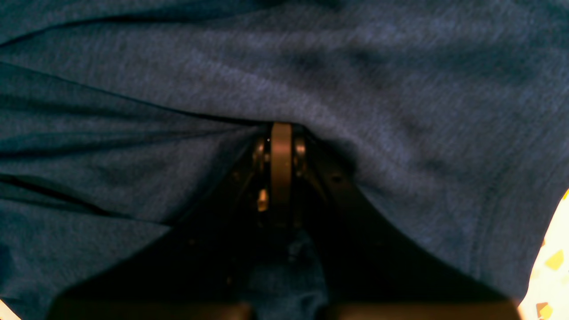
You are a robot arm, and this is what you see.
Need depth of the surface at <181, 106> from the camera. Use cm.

9.9 cm

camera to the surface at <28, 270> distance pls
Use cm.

12.4 cm

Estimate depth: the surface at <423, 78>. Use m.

0.094 m

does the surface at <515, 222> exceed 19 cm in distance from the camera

no

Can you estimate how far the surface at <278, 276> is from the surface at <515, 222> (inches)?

4.2 in

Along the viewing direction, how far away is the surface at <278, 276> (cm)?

11.5 cm

